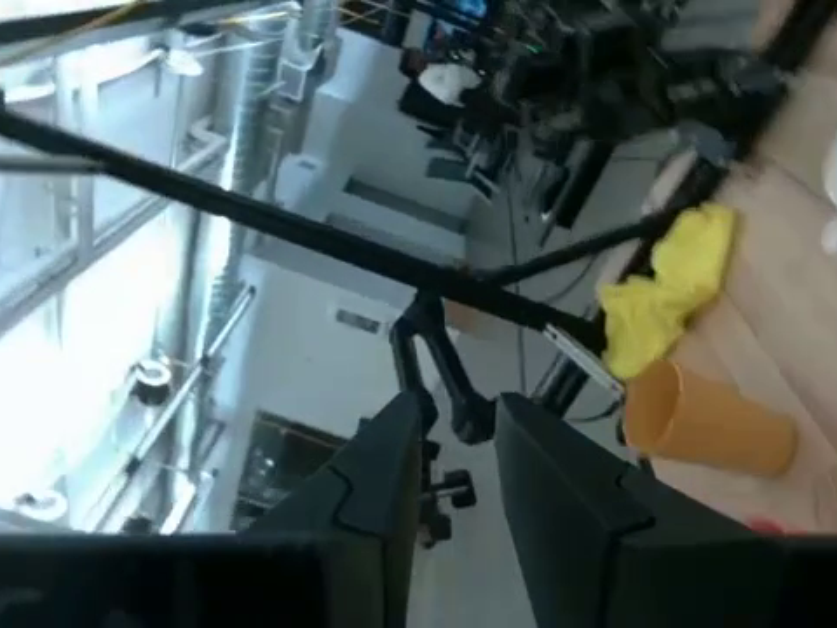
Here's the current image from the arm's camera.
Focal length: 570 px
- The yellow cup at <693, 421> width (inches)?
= 2.7
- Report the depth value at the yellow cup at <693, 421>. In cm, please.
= 45.3
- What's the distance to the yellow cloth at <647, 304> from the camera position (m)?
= 0.729
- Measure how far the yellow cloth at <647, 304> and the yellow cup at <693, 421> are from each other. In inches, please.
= 12.0
